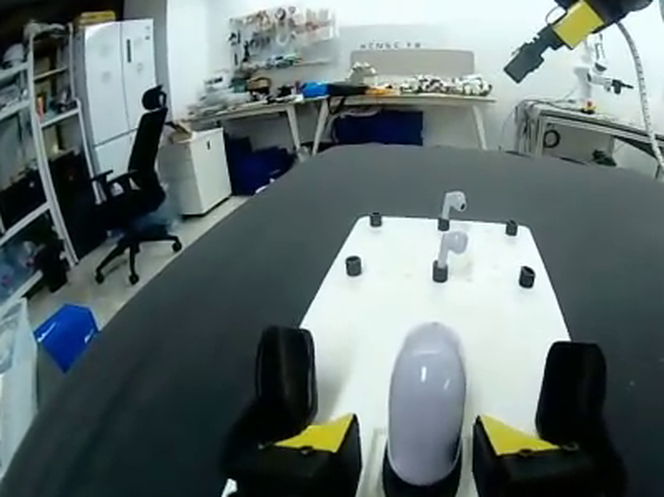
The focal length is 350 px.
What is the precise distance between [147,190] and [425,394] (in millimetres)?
2416

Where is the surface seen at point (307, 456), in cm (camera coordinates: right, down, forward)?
(-0.9, 5.1, 7.7)

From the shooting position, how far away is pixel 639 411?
11.3cm

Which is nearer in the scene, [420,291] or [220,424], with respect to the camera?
[220,424]

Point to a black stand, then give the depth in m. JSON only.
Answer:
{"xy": [421, 496], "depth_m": 0.086}

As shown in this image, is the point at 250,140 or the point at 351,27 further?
the point at 250,140

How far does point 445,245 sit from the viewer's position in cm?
21.8

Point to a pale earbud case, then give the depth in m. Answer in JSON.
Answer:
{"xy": [428, 391], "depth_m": 0.086}

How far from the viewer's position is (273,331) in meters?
0.15

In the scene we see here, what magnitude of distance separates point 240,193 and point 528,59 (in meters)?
2.95

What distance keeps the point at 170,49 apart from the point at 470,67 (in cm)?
278.0

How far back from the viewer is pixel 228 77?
3.20 metres

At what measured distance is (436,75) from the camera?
102.35 inches

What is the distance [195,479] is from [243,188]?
9.913ft

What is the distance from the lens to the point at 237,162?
115.00 inches

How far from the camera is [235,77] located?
3.22 m

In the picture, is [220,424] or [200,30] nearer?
[220,424]

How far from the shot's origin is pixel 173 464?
139 mm

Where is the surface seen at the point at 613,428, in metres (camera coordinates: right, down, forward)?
(0.131, 0.086, 0.111)
